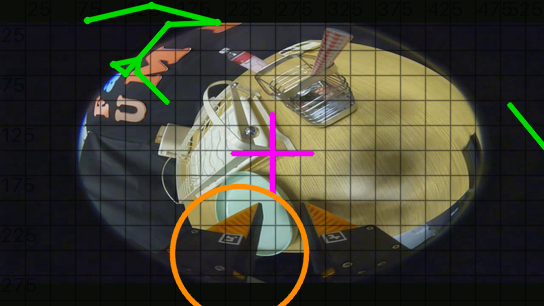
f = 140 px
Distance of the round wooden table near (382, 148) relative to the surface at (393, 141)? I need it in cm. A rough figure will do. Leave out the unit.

2

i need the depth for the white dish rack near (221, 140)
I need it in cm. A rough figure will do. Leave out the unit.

36

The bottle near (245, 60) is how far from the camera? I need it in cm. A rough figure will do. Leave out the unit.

31

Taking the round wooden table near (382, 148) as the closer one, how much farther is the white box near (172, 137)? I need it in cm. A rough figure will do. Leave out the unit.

40

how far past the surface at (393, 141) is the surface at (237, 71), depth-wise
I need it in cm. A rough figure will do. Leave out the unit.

40

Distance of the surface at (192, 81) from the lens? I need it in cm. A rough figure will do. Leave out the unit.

49

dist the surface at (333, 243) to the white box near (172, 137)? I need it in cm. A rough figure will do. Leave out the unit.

73

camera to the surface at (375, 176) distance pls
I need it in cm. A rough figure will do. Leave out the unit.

13

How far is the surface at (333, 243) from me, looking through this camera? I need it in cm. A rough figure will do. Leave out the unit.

6

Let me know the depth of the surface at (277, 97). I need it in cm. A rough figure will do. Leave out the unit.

14

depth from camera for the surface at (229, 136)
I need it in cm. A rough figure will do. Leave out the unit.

14

